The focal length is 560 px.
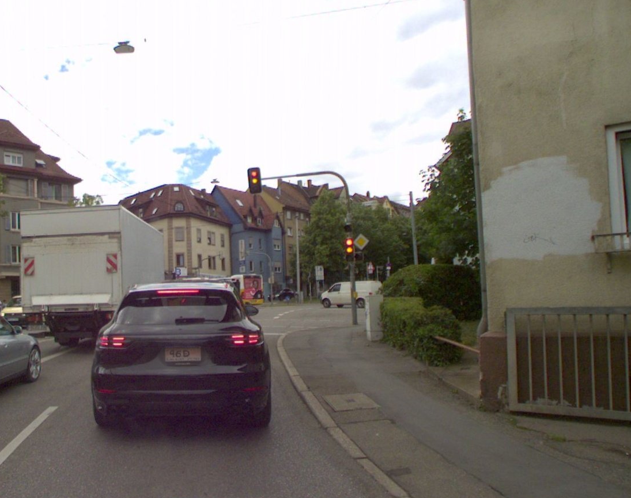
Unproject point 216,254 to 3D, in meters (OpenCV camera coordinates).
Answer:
(-13.81, 0.70, 74.34)

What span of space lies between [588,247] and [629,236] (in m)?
0.35

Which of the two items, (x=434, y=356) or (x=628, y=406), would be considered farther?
(x=434, y=356)

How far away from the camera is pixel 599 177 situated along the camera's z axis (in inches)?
270

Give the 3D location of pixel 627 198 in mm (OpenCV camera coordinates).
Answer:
(3012, -477, 6891)

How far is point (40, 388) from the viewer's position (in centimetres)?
775

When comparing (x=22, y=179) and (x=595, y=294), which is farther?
(x=22, y=179)

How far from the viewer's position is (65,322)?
1244 cm

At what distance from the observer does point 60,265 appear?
40.5 ft

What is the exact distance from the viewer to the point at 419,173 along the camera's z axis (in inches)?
695

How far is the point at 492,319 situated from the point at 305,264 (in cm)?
5978

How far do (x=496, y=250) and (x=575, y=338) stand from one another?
1185mm

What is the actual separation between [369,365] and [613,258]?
4127mm

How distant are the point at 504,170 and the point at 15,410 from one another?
6.46m

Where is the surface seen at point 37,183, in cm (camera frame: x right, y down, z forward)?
(-2782, -671, 5149)

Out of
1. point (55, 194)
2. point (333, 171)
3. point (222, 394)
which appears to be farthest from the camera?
point (55, 194)

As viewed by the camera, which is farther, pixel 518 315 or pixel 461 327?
pixel 461 327

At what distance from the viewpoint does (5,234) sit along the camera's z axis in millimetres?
47504

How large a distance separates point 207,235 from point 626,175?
6753 centimetres

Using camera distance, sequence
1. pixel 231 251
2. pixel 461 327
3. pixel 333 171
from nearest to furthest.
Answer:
pixel 461 327, pixel 333 171, pixel 231 251

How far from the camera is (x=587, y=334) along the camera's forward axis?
6650 mm

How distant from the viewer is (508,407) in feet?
22.1

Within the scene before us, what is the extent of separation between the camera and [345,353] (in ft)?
37.9
